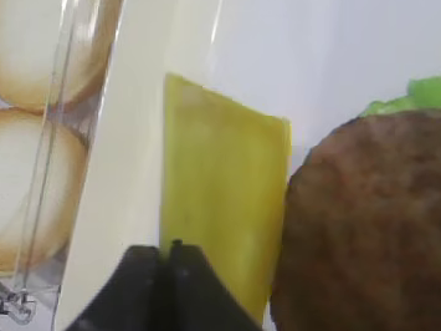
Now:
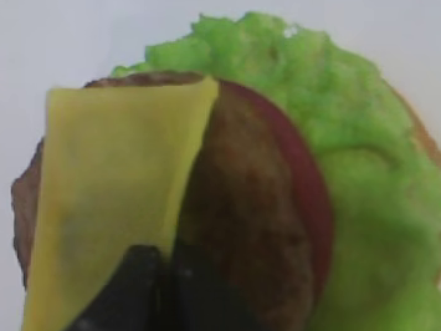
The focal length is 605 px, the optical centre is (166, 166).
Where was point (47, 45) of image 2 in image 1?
[282, 78]
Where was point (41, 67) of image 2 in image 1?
[274, 100]
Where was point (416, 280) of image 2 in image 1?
out of view
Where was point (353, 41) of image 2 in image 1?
out of view
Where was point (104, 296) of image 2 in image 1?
on the gripper
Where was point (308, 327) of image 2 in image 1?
out of view
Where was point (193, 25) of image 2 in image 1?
out of view
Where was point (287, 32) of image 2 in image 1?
out of view
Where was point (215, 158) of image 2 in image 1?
out of view
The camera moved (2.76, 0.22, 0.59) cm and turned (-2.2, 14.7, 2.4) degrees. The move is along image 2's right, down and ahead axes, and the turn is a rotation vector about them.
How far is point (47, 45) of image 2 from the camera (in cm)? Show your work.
Same point in image 1: (282, 78)
Lens distortion: small
Without the rotation = (282, 78) rotated by (2.2, -14.7, -2.4) degrees = (121, 54)
Disparity in x = 121 - 47 = 74 px
Pixels from centre = 121 - 166 = -45 px
Depth = (focal length × move right - pixels from centre × move ahead) / disparity = (605 × 2.76 - (-45) × 0.59) / 74 = (1669.8 - (-26.55)) / 74 = 1696.35 / 74 = 22.9 cm
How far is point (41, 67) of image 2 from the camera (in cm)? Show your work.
Same point in image 1: (274, 100)
Lens distortion: small
Without the rotation = (274, 100) rotated by (2.2, -14.7, -2.4) degrees = (114, 76)
Disparity in x = 114 - 41 = 73 px
Pixels from centre = 114 - 166 = -52 px
Depth = (focal length × move right - pixels from centre × move ahead) / disparity = (605 × 2.76 - (-52) × 0.59) / 73 = (1669.8 - (-30.68)) / 73 = 1700.48 / 73 = 23.3 cm
